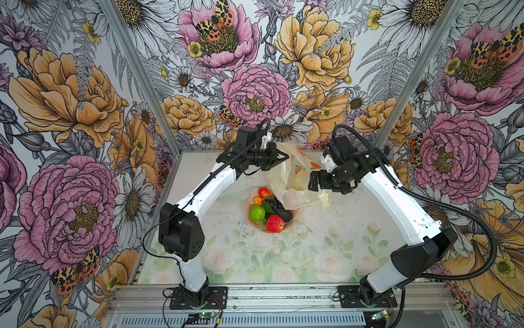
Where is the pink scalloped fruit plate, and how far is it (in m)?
(249, 201), 0.967 m
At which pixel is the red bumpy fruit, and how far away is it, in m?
(274, 223), 0.835 m
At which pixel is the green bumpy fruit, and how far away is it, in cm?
(257, 213), 87.9 cm
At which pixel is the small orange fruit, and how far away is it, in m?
(257, 201), 0.947 m
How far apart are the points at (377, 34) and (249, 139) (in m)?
0.684
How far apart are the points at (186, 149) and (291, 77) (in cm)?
75.8
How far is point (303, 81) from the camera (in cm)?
96.8
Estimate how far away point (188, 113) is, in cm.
109.4
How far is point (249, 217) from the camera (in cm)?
89.9
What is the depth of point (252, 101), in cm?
104.1
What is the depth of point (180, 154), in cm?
126.2
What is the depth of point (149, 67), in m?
0.913
